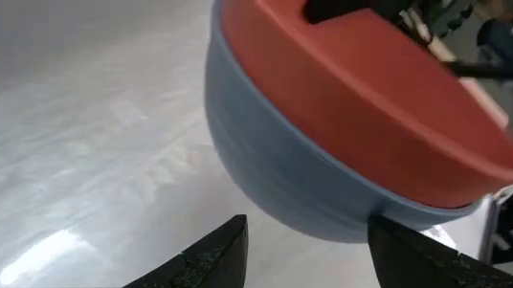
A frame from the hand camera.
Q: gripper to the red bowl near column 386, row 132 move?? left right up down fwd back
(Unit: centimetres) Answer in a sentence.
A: Relative to the gripper's fingertips, the red bowl is positioned 1.9 centimetres right, 3.7 centimetres up and 1.1 centimetres back.
